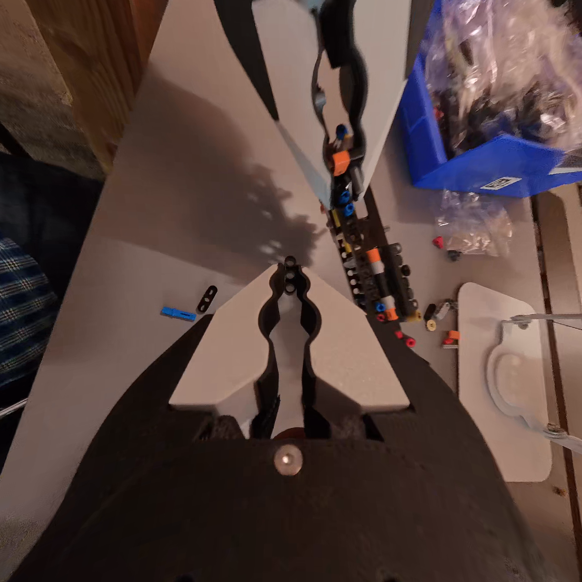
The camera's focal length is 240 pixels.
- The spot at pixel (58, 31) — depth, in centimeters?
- 45.7 cm
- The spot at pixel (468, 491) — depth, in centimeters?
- 4.8 cm
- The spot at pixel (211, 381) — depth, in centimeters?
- 6.9 cm
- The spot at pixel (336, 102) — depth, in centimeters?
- 29.6 cm
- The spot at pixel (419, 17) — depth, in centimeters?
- 10.6 cm
